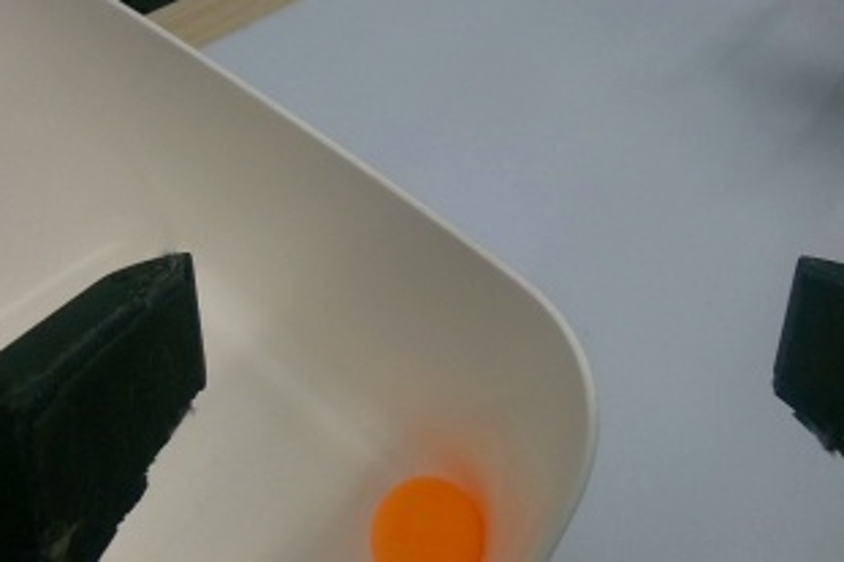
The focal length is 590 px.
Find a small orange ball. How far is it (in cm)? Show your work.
Location: (427, 519)
Edge pixels: (375, 519), (481, 519)
Size in pixels = 481 − 375 = 106 px
True size ≈ 3.9 cm
Distance from the camera = focal length × true size ÷ size in pixels = 590 × 3.9 ÷ 106 = 21.7 cm
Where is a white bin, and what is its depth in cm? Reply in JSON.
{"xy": [400, 370], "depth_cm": 21.4}
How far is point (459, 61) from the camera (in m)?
0.452
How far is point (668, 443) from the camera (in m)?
0.270
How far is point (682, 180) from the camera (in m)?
0.380
